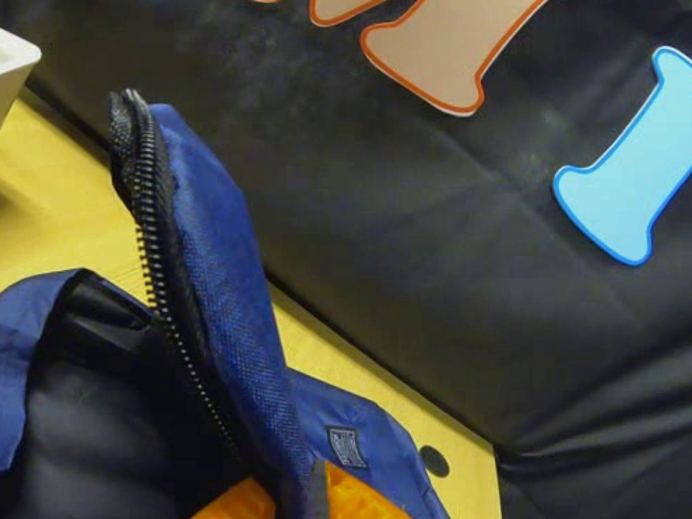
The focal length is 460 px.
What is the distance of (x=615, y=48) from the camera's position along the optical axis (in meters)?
0.386

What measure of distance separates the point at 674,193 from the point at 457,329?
346 millimetres

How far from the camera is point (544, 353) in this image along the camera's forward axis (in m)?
0.531

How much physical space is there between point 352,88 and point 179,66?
207 millimetres

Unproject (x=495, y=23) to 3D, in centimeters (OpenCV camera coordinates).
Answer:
(15.8, -27.6, 38.3)

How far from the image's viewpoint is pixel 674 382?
523 millimetres

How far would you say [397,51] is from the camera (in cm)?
40.9

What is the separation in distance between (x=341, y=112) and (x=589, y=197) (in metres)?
0.298

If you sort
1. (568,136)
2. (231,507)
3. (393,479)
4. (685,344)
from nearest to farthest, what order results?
(231,507), (393,479), (568,136), (685,344)

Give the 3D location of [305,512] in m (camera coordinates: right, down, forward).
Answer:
(-0.009, 0.070, 0.092)

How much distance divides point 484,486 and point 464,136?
489mm

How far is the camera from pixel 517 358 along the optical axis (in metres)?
0.538

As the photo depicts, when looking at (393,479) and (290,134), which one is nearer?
(393,479)

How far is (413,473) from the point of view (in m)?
0.323

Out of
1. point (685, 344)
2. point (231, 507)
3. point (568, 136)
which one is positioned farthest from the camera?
point (685, 344)

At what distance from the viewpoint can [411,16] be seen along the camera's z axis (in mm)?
388

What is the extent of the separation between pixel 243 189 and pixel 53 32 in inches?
15.77

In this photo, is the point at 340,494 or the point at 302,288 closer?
the point at 340,494

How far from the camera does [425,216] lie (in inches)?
18.98

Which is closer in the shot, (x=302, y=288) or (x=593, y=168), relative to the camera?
(x=593, y=168)

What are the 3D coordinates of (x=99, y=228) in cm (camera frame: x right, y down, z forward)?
(-26.6, -4.1, 43.3)

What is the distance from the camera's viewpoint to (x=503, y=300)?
509 millimetres

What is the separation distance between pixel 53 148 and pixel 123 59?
0.531ft
